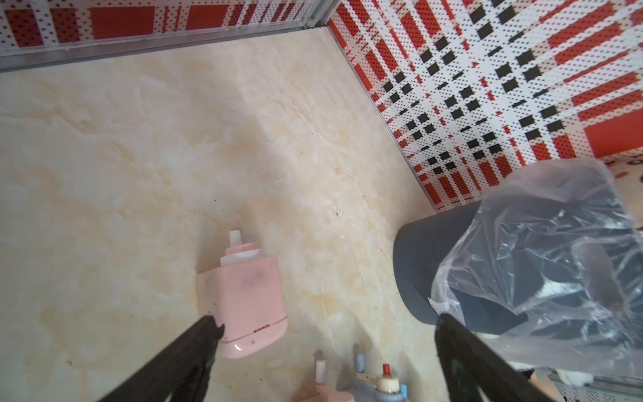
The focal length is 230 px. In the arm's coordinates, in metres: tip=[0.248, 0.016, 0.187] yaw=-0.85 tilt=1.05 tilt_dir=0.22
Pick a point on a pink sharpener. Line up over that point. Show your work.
Pink sharpener: pixel (249, 296)
Where the gripper would land: (236, 315)
Offset right in the picture ≈ 0.009 m
Offset up in the picture ≈ 0.012 m
Picture right, in the arm's axes = (cos(yaw), sin(yaw)) = (cos(-0.85), sin(-0.85)) = (0.660, -0.751)
Picture up, in the arm's axes = (-sin(yaw), cos(yaw)) = (0.751, 0.660)
Move = offset right × picture right + offset up × picture up = 0.009 × (0.660, -0.751) + 0.012 × (0.751, 0.660) = (0.015, 0.001) m
Target = tip + move = (0.248, 0.016) + (0.015, 0.001) = (0.263, 0.017) m
Distance to move = √(0.015² + 0.001²) = 0.015 m
Lined up to begin with (within 0.02 m)? 0.015 < 0.02, so yes
